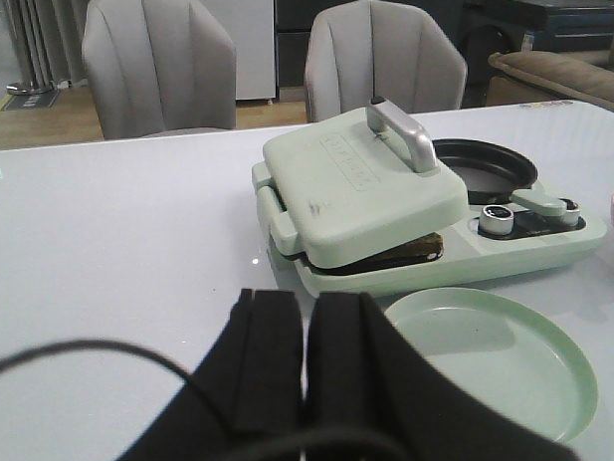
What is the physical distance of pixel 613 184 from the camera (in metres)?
0.752

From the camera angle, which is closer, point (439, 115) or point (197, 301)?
point (197, 301)

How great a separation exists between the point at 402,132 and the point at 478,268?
156 millimetres

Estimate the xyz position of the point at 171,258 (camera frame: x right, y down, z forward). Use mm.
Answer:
(-160, 33, 581)

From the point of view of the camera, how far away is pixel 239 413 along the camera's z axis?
75 mm

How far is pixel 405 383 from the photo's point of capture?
78 millimetres

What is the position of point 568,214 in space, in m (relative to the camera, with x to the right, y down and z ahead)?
(0.282, -0.017, 0.527)

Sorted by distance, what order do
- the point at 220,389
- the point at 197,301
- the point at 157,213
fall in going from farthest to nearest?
the point at 157,213, the point at 197,301, the point at 220,389

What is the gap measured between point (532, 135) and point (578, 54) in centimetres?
139.7

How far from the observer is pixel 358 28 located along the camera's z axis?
55.18 inches

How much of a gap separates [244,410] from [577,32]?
235.6 centimetres

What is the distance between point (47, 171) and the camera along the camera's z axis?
2.546ft

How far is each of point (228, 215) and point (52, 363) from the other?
28.7 cm

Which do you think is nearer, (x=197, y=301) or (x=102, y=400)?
(x=102, y=400)

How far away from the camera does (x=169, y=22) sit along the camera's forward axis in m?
1.611

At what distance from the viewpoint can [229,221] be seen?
652 millimetres

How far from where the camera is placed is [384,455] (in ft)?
0.236

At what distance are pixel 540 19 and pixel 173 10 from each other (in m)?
1.421

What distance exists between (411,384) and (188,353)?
0.407 m

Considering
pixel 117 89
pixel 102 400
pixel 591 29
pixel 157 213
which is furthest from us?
pixel 591 29

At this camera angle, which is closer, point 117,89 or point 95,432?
point 95,432

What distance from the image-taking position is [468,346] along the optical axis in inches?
17.95

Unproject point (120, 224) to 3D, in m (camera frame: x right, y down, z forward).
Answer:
(-0.244, -0.008, 0.645)
